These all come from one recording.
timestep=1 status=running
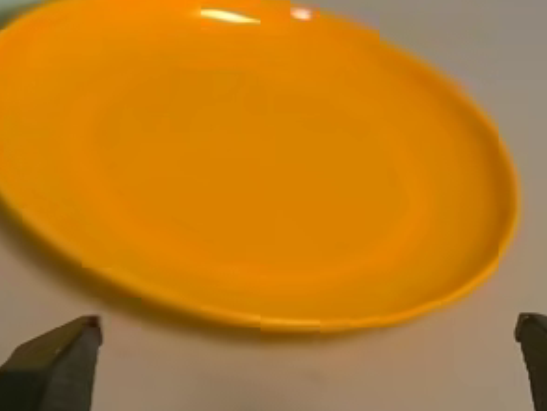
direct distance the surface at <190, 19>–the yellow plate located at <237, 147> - 7.5 cm
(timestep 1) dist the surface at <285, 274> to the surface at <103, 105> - 9.6 cm
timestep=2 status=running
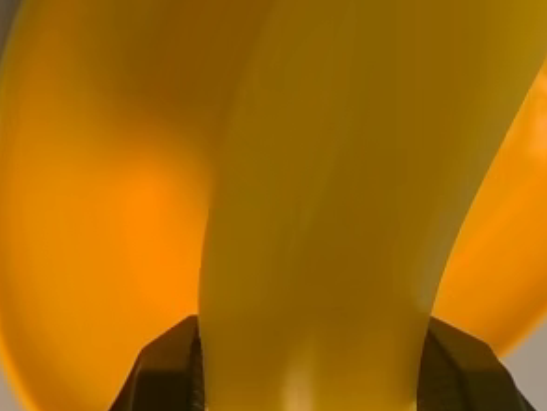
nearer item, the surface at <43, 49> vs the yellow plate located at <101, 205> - The surface at <43, 49>
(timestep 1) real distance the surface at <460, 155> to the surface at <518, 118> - 6.6 cm
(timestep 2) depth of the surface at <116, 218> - 14.2 cm
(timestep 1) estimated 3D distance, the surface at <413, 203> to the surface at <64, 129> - 12.7 cm
